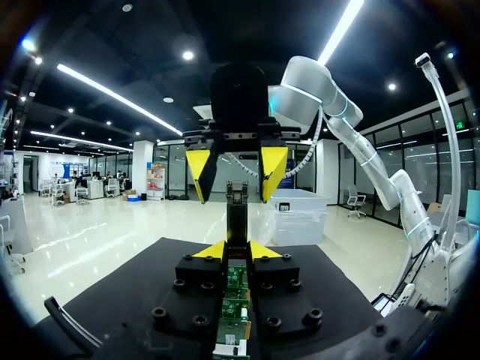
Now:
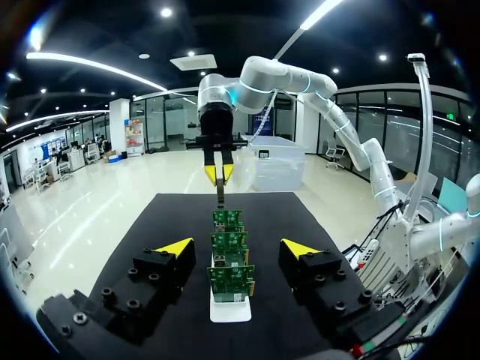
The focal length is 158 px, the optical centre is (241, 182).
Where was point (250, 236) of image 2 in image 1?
hidden
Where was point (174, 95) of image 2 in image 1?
hidden
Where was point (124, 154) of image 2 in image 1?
[144, 195]
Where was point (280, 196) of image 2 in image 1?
[302, 249]
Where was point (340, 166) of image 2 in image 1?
[361, 213]
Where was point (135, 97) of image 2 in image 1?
[159, 142]
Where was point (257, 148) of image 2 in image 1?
[278, 201]
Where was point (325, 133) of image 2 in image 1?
[346, 182]
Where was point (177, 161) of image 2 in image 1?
[196, 211]
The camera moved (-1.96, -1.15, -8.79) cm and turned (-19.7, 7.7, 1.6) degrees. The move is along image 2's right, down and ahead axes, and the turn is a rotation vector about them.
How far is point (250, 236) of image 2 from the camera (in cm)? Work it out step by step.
Same point in image 1: hidden, so can't triangulate
Estimated depth ~ 47.5 cm
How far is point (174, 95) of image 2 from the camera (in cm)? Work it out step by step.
Same point in image 1: hidden, so can't triangulate
Estimated depth ~ 486.8 cm
